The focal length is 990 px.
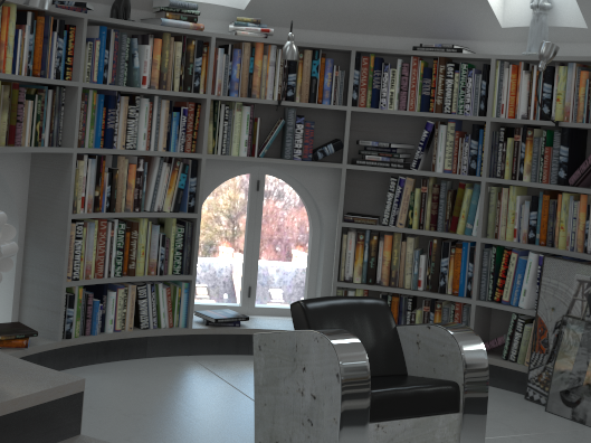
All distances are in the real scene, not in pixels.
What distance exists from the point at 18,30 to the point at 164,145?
133 centimetres

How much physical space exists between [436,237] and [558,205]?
811 millimetres

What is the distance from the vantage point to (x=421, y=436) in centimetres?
438

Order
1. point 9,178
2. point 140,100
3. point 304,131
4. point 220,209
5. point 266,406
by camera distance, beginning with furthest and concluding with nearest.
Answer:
point 220,209
point 304,131
point 140,100
point 9,178
point 266,406

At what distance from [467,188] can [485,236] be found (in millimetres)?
326

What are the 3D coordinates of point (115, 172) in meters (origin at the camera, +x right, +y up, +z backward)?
(-1.08, 0.29, -5.92)

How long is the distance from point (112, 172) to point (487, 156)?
2.33 m

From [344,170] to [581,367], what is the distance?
1889 millimetres

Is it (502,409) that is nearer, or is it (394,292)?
(502,409)

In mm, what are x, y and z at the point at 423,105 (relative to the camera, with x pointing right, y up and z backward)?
(831, 748, -6380)

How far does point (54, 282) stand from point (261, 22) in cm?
223

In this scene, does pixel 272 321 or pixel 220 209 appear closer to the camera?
pixel 272 321

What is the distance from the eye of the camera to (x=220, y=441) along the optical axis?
15.8ft

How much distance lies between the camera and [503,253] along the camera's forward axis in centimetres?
623

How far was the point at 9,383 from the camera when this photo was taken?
9.86ft

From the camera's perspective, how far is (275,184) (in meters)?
33.6

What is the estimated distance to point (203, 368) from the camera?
611cm

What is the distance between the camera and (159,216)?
6.16 meters

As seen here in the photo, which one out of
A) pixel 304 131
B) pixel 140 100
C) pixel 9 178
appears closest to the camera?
pixel 9 178

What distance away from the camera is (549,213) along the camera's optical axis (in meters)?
6.05

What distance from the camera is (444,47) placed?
6319 mm

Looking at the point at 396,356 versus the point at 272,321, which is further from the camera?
the point at 272,321

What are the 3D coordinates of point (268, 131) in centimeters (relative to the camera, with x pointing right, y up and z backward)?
(-18, 61, -671)
